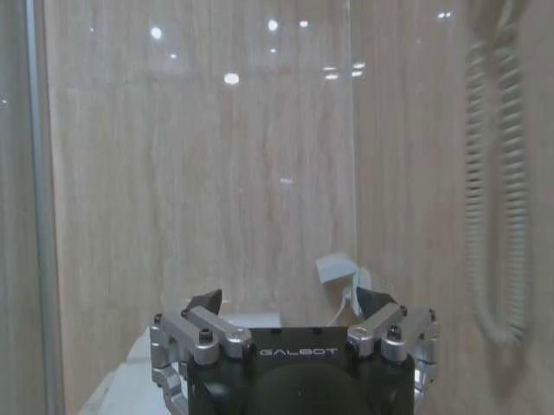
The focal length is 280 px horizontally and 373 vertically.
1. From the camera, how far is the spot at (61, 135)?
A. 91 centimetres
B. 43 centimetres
A.
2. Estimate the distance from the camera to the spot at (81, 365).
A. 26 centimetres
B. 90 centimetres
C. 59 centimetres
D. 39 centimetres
B.
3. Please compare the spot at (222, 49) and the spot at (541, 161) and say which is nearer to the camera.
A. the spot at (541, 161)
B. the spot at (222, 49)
A.
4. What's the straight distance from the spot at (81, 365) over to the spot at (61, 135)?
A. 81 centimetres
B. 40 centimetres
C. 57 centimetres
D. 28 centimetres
C.
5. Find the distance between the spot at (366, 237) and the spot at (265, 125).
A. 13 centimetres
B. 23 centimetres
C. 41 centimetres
C.
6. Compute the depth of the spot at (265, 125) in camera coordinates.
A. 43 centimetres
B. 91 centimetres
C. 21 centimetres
B.
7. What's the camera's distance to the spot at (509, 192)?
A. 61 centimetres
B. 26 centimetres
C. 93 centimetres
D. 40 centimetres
B.
